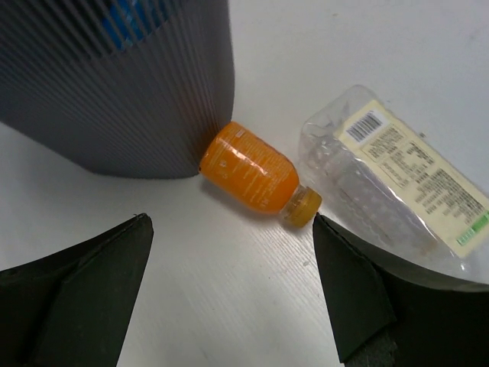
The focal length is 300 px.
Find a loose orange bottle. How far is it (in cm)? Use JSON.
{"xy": [250, 170], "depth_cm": 26.8}
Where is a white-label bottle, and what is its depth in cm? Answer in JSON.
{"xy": [397, 176], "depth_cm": 23.8}
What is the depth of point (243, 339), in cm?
28.0
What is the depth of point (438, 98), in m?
0.348
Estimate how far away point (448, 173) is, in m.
0.236
